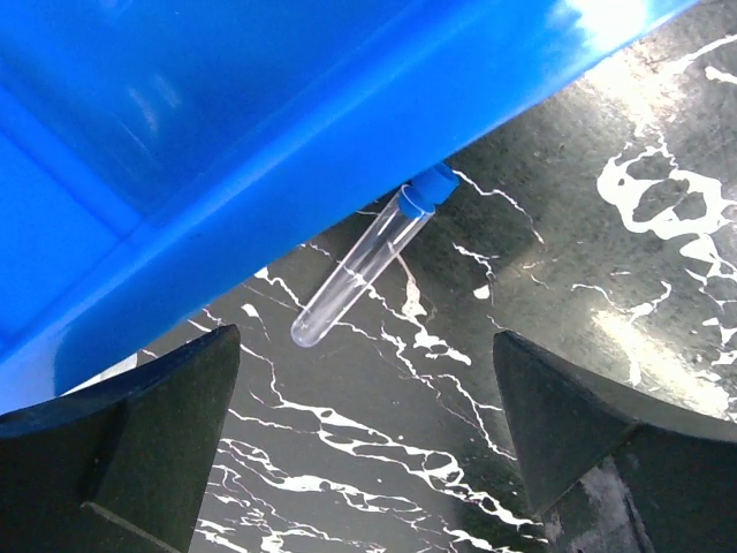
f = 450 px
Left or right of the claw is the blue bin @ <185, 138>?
Left!
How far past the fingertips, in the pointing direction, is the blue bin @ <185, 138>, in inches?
1.5 in ahead.
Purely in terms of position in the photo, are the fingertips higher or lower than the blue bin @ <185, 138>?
In the photo, the fingertips appear lower than the blue bin @ <185, 138>.
